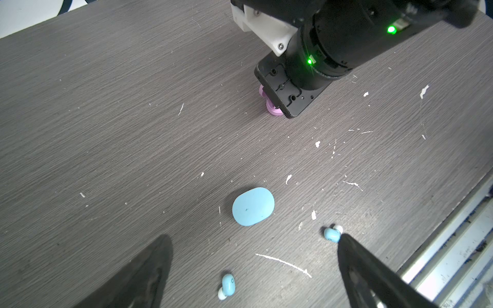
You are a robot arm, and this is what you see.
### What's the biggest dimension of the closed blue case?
5.9 centimetres

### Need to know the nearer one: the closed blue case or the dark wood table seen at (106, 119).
the closed blue case

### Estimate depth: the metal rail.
24.1 centimetres

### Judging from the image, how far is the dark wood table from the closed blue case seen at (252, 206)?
28.3 centimetres

